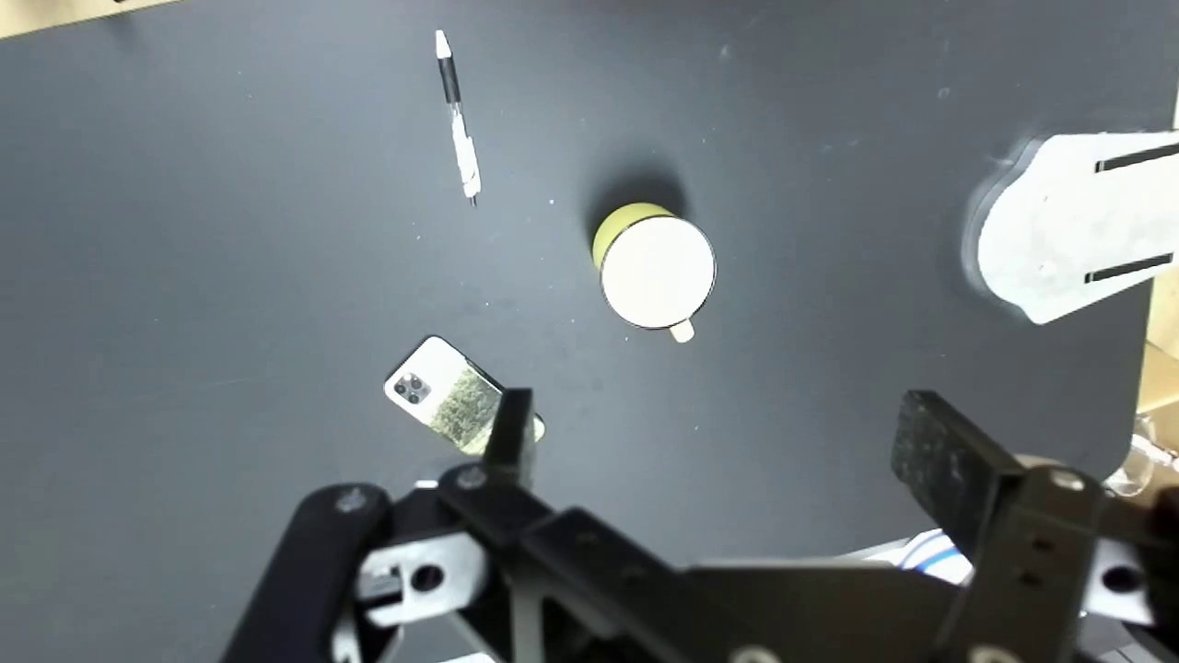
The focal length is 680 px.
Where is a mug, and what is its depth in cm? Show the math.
Position in the image: (652, 250)
Edges: (629, 322), (672, 215)
Size in pixels = √((672 - 629)² + (322 - 215)²) = 115 px
Real size ≈ 9.4 cm
Depth = focal length × real size / size in pixels = 680 × 9.4 / 115 = 55.6 cm
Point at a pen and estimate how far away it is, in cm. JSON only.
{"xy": [464, 145], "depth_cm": 57.1}
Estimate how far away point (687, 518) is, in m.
0.756
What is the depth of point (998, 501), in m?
0.124
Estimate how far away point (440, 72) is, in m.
0.547
